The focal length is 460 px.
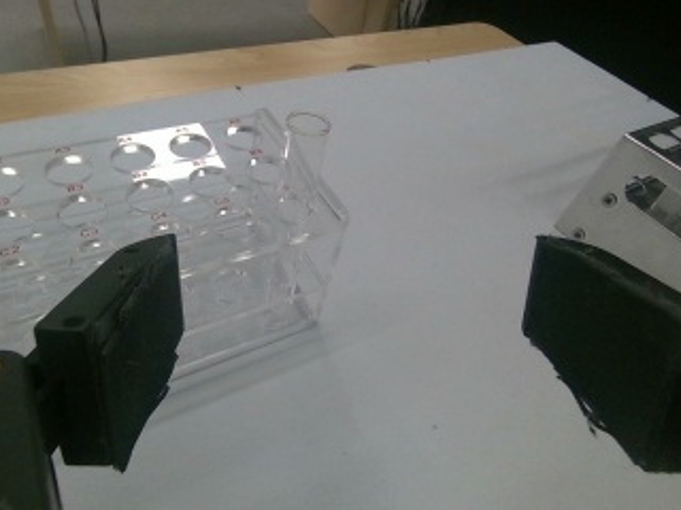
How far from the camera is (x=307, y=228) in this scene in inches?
6.85

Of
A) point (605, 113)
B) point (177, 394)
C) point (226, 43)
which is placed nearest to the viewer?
point (177, 394)

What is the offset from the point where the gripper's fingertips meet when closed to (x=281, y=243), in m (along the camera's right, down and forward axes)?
(-0.023, -0.006, 0.057)

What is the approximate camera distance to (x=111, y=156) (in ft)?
0.585

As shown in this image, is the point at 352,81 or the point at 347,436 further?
the point at 352,81

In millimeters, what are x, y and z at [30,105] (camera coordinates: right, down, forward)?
(-234, -113, 330)

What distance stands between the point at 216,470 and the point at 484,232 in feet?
0.695

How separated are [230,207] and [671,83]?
105.2 cm

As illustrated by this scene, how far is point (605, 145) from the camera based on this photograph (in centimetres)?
40.8

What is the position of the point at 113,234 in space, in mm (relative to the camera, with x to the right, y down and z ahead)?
(-77, -7, 152)

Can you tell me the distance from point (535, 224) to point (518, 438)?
15.6 centimetres

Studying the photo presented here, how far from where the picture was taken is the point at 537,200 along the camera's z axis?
0.336 meters

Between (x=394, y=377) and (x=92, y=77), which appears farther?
(x=92, y=77)

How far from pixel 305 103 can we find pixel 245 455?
0.892 ft

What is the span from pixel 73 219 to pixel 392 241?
17.7 cm

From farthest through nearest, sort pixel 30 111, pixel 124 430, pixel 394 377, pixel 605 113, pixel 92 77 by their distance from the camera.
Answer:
pixel 605 113 > pixel 92 77 > pixel 30 111 > pixel 394 377 > pixel 124 430

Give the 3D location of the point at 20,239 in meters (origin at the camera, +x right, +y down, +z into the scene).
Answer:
(-0.106, -0.005, 0.144)

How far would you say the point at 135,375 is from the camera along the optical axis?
0.071 meters

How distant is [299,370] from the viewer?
21.1 cm

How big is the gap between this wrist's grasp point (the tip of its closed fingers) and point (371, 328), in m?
0.129

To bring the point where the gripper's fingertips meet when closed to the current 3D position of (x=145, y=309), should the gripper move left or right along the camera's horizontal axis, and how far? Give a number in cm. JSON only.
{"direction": "left", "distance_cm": 3.4}

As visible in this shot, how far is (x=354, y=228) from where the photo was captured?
281 millimetres

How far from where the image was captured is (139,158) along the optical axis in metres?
0.183

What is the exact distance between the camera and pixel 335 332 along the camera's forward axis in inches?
9.03

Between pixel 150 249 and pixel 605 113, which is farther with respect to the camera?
pixel 605 113

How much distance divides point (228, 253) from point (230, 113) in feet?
0.686

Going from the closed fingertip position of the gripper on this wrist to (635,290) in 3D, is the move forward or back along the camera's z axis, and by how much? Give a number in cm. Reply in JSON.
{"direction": "back", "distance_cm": 3.7}
